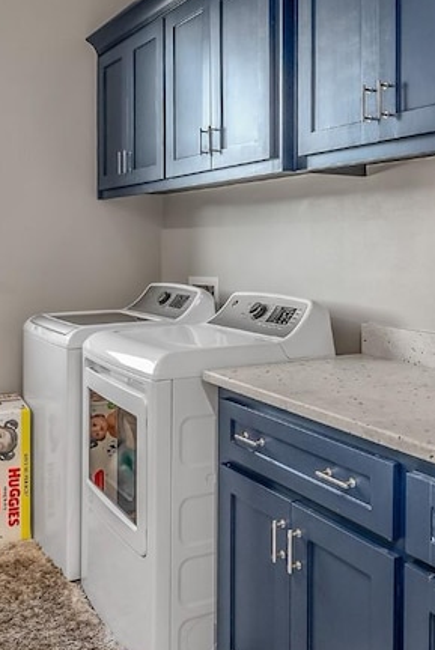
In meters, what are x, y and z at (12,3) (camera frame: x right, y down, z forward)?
(-0.96, -1.50, 3.28)

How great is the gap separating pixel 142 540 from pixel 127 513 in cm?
15

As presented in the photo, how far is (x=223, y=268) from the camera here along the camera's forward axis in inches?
129

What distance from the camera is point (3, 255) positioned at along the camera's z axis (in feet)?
11.1

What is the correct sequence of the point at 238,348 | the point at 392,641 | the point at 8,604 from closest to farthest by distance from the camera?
the point at 392,641 → the point at 238,348 → the point at 8,604

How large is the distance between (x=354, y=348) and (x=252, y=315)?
0.40 metres

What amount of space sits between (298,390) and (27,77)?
7.52 ft

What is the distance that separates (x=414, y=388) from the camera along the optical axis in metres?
1.92

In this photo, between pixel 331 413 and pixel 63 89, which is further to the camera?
pixel 63 89

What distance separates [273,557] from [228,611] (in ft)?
1.16

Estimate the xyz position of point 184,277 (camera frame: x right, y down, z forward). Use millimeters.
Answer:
(-166, -245, 3631)

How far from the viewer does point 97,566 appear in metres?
2.61

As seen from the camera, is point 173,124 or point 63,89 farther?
point 63,89

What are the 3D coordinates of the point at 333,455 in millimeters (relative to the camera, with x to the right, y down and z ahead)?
(261, 288, 1667)

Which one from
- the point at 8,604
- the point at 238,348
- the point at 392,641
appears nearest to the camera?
the point at 392,641

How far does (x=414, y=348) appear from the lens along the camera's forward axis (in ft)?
7.53

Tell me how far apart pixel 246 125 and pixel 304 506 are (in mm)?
1262

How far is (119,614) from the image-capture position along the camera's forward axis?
2.42 m

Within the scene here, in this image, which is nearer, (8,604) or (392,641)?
(392,641)

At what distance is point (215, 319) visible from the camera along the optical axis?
2.84 meters

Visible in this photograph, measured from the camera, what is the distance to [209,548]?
7.28 feet

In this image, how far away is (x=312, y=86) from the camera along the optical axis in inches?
83.3

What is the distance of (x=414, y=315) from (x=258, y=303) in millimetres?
630
